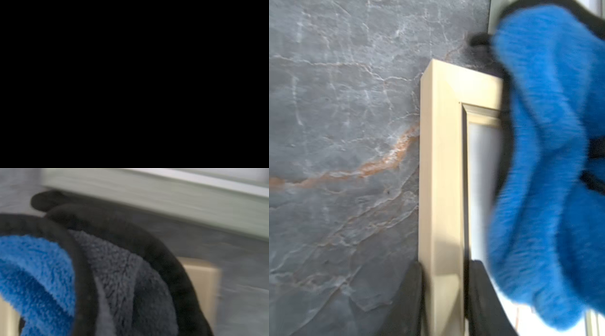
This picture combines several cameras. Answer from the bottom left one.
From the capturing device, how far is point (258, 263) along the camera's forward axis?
0.349ft

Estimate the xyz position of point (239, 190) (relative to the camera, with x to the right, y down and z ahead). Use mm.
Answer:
(54, -30, 89)

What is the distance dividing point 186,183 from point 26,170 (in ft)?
0.36

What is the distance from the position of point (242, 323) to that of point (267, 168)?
0.279ft

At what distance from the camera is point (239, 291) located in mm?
109

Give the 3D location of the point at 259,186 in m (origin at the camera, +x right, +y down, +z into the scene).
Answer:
(0.064, -0.032, 0.090)

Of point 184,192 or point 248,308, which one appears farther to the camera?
point 248,308

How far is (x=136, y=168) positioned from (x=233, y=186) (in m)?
0.05

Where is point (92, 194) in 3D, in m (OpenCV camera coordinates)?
(-0.023, -0.030, 0.086)

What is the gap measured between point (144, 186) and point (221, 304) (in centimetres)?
8.4

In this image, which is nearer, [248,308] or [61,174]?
[61,174]

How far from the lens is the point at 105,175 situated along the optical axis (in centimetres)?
8.6

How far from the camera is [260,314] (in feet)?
0.36

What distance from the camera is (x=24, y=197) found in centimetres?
10.9

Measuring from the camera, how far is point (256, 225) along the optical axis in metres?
0.09

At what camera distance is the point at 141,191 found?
3.43 inches

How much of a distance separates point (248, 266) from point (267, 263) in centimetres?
1.0

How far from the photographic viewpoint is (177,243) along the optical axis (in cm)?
10.7

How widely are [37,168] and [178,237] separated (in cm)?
10.7

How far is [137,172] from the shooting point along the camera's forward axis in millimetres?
87

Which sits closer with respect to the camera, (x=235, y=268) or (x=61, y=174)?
(x=61, y=174)
